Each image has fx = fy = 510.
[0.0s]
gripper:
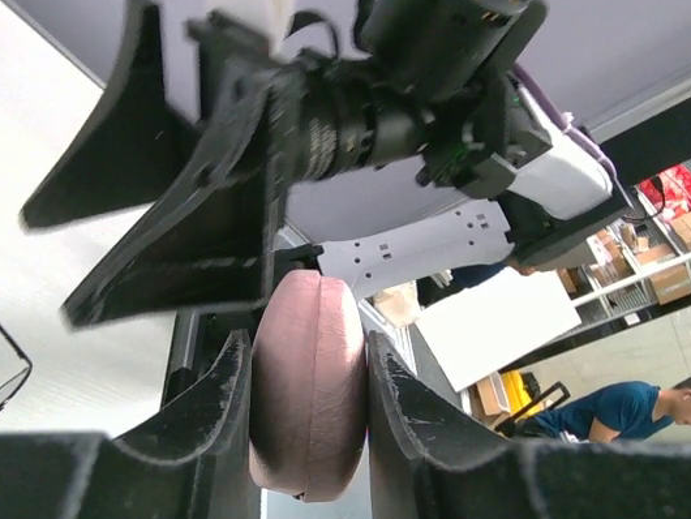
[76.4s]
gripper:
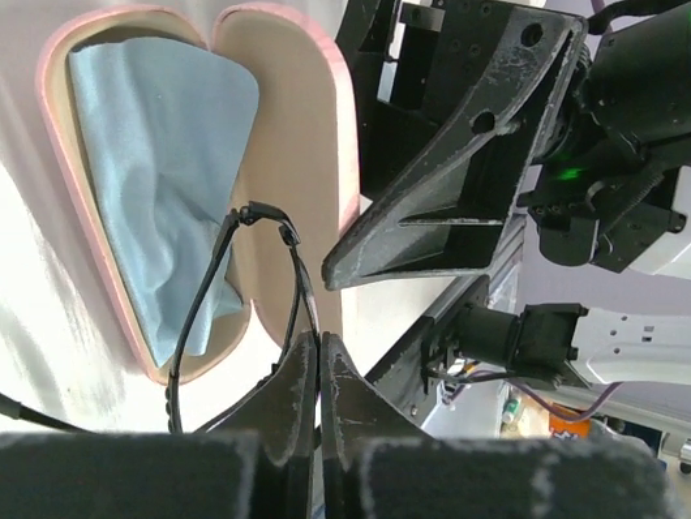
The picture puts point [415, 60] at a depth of 25.1 cm.
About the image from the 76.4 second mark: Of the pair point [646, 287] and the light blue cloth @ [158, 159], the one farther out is point [646, 287].
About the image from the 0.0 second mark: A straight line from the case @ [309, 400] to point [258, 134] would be 11.1 cm long.
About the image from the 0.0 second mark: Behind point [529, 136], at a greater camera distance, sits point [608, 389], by 242.0 cm.
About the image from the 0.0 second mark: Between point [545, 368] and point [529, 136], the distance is 432.8 cm.
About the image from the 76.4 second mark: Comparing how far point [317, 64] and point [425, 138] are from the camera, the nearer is point [317, 64].
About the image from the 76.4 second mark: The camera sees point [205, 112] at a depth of 19.1 cm.
